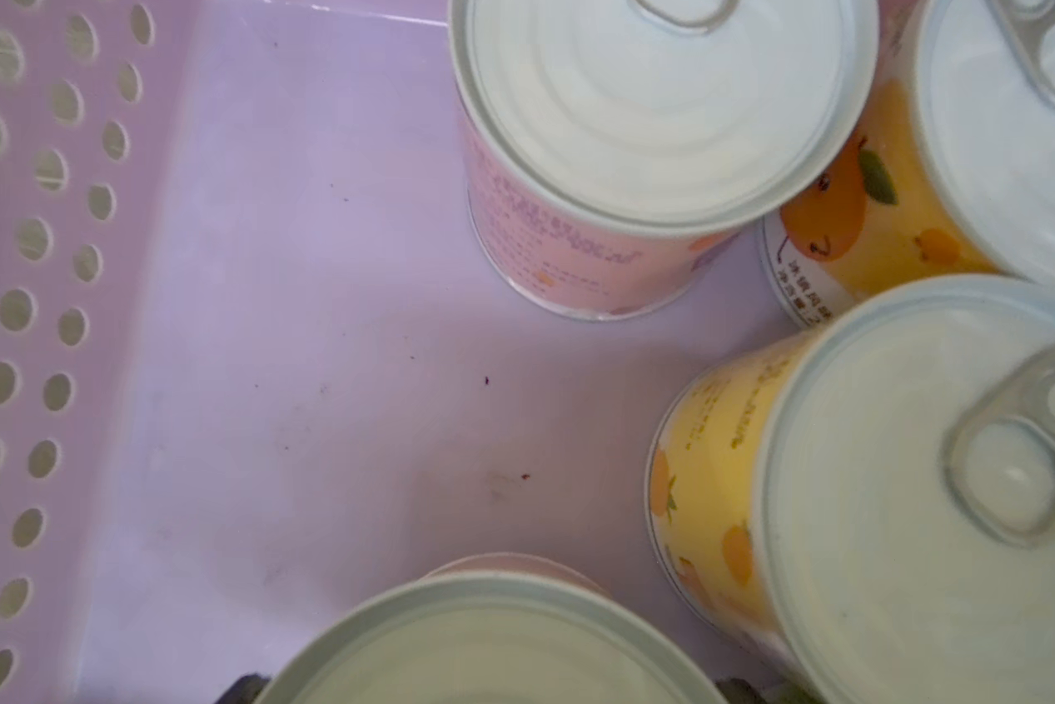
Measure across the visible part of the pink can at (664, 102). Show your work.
Physical size ≈ 7.3 cm
Opposite edges: (460, 102), (863, 102)
Apparent size = 863 - 460 = 403 px
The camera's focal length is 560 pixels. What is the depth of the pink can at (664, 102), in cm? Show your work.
Distance from the camera = focal length · physical size / apparent size = 560 · 7.3 / 403 = 10.1 cm
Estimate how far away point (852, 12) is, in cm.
10.4
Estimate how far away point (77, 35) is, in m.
0.132
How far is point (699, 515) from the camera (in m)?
0.116
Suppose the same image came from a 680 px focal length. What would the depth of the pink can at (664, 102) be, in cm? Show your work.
Distance from the camera = focal length · physical size / apparent size = 680 · 7.3 / 403 = 12.3 cm
